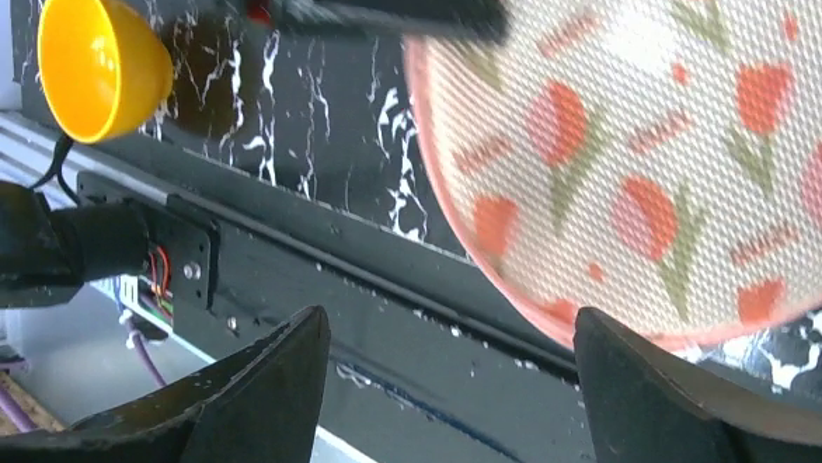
fingertips to the pink edging @ x=550, y=326 along approach axis	3.0 centimeters
the pink edging @ x=550, y=326 lateral offset from jaws	3.8 centimeters to the right
